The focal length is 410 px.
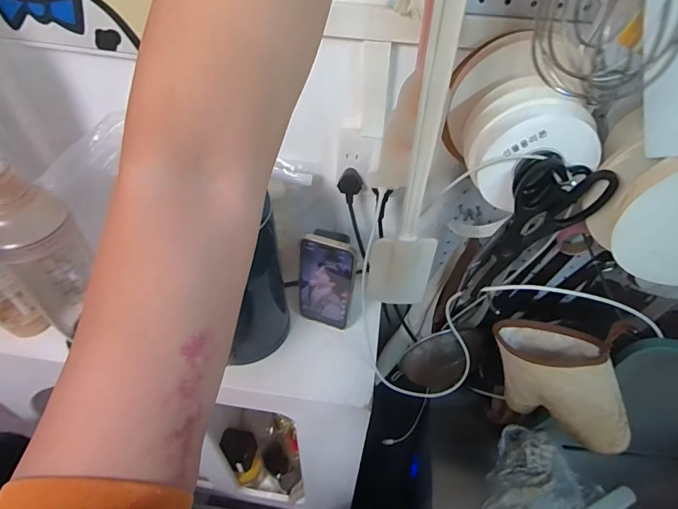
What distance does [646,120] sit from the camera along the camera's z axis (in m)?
0.316

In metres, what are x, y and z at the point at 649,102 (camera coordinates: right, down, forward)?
(0.234, -0.114, 0.309)

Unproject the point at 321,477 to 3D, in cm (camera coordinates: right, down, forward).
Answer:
(-3.6, 44.1, 81.4)

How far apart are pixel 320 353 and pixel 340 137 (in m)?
0.309

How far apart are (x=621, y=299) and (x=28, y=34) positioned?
2.984 feet

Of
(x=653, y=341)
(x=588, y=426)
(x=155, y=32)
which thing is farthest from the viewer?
(x=588, y=426)

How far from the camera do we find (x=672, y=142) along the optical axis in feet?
1.018

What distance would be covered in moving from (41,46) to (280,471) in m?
0.977

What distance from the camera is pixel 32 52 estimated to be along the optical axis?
0.501m

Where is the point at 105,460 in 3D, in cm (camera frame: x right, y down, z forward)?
(-9.1, 8.0, 16.0)

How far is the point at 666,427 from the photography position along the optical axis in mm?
673

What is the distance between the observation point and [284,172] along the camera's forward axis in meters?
0.577

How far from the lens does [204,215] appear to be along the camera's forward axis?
18.3cm

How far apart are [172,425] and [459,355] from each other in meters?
0.537

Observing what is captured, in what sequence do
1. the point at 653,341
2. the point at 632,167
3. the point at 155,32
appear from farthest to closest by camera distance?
the point at 653,341, the point at 632,167, the point at 155,32

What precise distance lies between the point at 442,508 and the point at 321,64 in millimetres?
712

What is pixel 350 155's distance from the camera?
1.793 ft

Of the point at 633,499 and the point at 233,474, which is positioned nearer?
the point at 633,499

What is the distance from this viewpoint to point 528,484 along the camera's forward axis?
670 millimetres

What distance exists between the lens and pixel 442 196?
59.1 centimetres

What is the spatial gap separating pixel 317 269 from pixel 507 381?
0.315 m

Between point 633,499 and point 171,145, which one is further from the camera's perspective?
point 633,499

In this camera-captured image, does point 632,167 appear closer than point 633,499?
Yes
